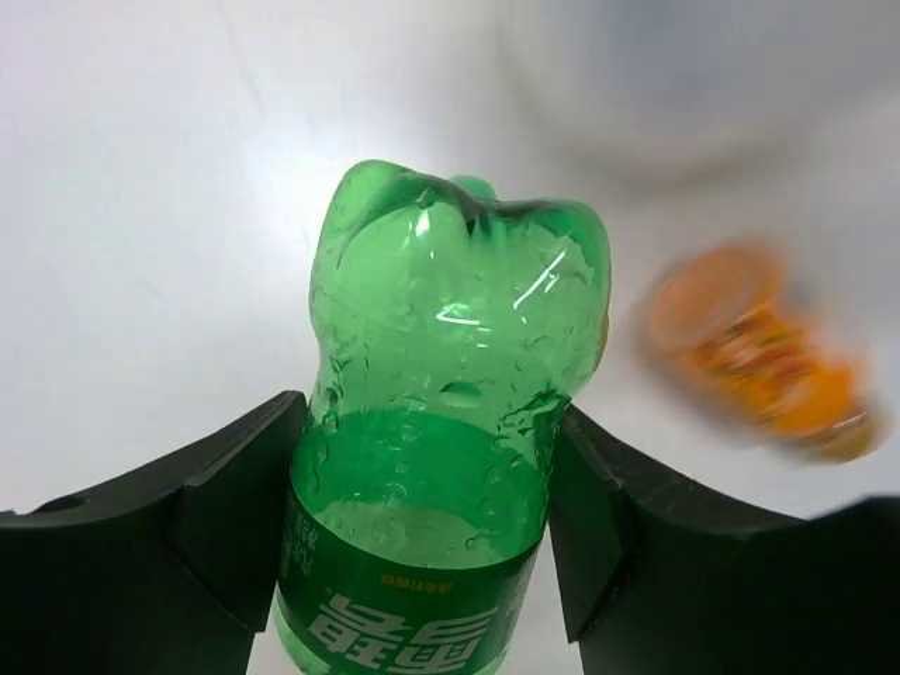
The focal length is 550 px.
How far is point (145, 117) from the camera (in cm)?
28.8
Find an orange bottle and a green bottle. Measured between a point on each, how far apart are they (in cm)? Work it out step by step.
Orange bottle: at (729, 326), depth ≈ 27.0 cm
Green bottle: at (457, 301), depth ≈ 10.0 cm
Difference across the image ≈ 13.9 cm
Depth difference = 27.0 - 10.0 = 17.0 cm
Straight-line distance = √(difference across the image² + depth difference²) = √(13.9² + 17.0²) = 22.0 cm
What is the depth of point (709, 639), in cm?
6.0
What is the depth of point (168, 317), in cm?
28.8
